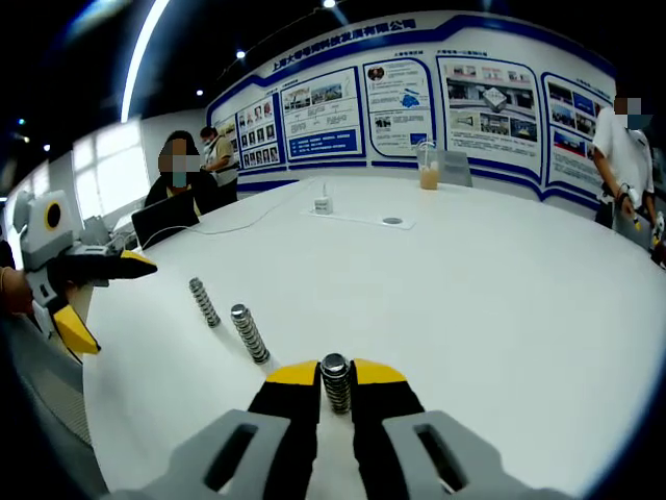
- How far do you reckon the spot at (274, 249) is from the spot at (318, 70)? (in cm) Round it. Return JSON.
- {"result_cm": 264}
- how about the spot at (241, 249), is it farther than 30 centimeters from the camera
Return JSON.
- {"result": true}
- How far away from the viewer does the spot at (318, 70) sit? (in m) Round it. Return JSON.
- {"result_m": 1.86}
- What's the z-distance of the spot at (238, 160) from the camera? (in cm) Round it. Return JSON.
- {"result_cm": 342}
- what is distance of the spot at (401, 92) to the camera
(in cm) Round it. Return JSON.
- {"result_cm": 158}
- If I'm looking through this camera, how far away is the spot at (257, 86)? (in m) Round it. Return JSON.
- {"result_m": 2.40}
